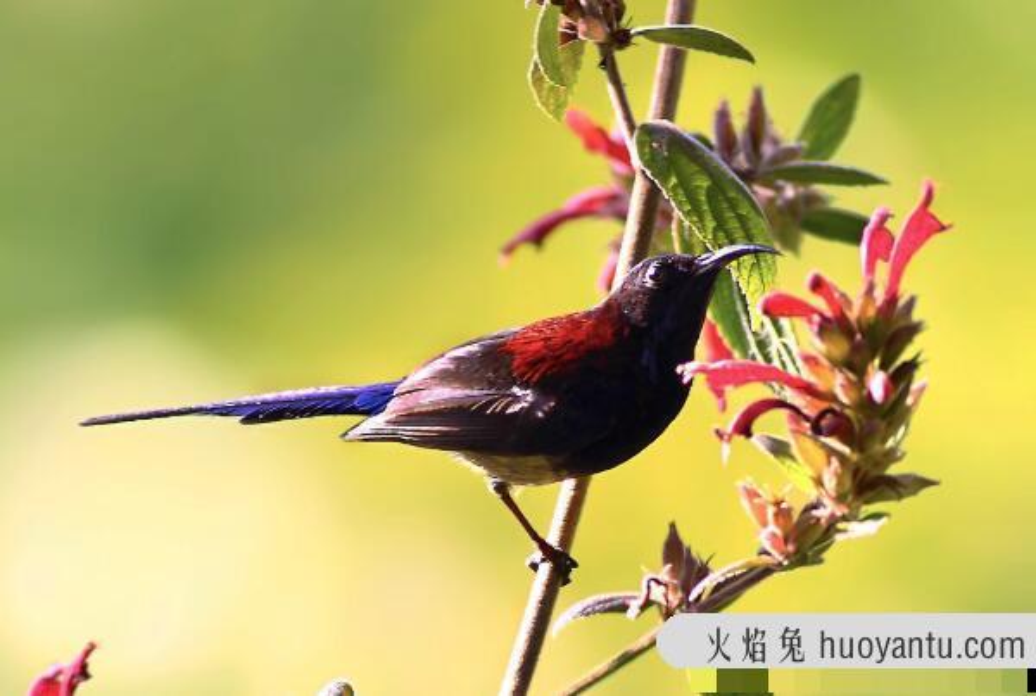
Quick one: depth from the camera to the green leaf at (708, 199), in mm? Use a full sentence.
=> Seen from the camera, the green leaf at (708, 199) lies at a depth of 510 mm.
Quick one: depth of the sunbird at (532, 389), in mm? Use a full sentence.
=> Seen from the camera, the sunbird at (532, 389) lies at a depth of 502 mm.
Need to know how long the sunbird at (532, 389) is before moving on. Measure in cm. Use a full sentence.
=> The true length of the sunbird at (532, 389), not its pixel size, is 14.2 cm.
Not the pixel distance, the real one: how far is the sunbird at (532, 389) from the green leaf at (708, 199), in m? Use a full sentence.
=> A string stretched from the sunbird at (532, 389) to the green leaf at (708, 199) would measure 0.054 m.
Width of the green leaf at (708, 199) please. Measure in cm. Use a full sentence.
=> The estimated width of the green leaf at (708, 199) is 1.4 cm.
